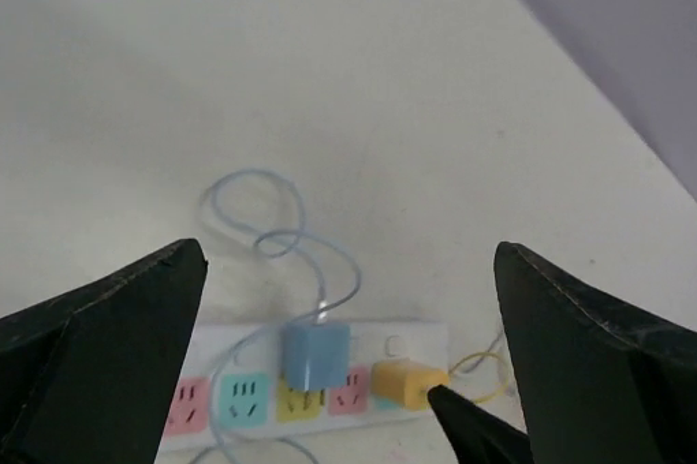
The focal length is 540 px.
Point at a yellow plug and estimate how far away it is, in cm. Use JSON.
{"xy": [402, 380], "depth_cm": 39.0}
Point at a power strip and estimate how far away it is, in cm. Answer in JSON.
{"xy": [257, 406], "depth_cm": 36.4}
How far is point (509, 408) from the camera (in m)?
0.541
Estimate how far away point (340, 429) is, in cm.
43.3
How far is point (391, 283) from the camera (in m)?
0.478
